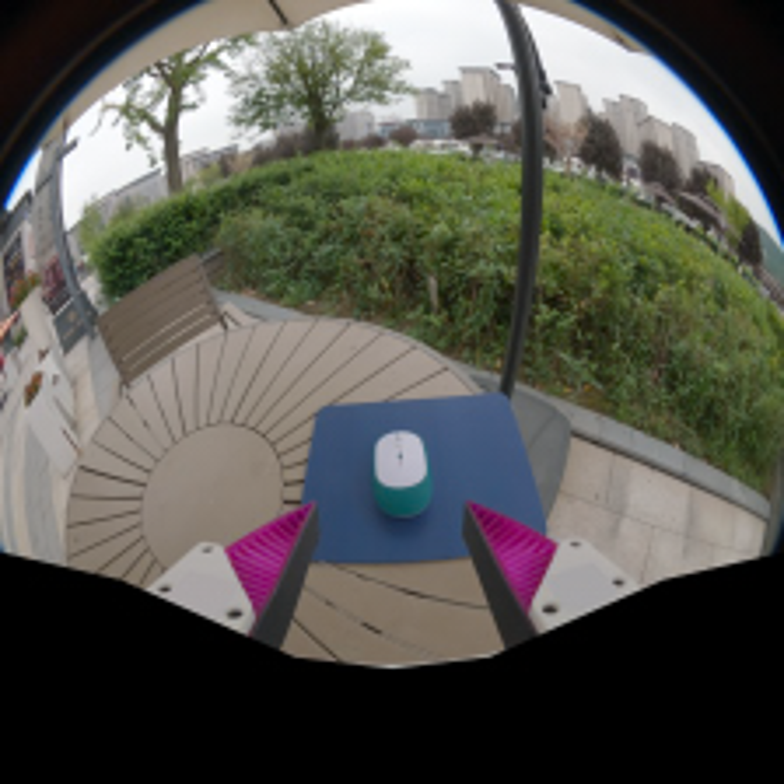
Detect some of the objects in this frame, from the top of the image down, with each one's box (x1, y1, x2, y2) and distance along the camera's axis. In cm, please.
- brown slatted chair: [98, 256, 234, 388]; 83.7 cm
- blue mouse pad: [301, 392, 546, 564]; 34.2 cm
- white and teal mouse: [374, 430, 430, 518]; 30.7 cm

